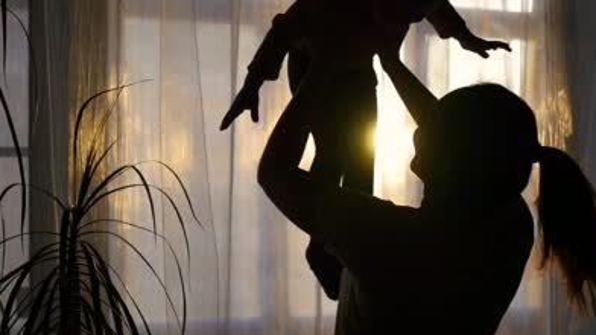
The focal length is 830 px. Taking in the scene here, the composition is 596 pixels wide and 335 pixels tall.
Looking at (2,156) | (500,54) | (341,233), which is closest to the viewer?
(341,233)

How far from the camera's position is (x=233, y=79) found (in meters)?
2.52

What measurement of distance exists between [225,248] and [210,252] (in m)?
0.06

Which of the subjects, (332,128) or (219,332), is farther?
(219,332)

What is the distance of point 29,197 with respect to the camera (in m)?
2.38

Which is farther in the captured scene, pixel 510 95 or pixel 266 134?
pixel 266 134

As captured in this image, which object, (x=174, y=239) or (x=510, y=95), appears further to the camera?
(x=174, y=239)

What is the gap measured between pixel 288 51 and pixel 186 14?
152 cm

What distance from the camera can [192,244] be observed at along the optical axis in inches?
97.6

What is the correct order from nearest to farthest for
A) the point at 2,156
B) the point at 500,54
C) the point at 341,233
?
the point at 341,233
the point at 2,156
the point at 500,54

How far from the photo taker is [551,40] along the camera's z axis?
288cm

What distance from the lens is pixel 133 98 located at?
8.01 ft

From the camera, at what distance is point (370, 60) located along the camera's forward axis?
1.09 metres

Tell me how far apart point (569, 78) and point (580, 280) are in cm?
199

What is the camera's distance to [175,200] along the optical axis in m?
2.45

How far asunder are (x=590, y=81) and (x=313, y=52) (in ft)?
7.19

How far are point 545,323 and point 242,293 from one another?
1108 mm

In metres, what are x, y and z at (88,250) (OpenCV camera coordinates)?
(-0.38, 0.15, 1.51)

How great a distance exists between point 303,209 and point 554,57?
7.04 ft

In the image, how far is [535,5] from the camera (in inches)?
114

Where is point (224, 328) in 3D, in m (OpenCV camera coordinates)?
(-0.22, 0.48, 2.51)

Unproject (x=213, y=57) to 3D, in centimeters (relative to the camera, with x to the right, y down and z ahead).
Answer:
(-26, -33, 253)

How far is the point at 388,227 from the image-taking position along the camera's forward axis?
3.17 ft
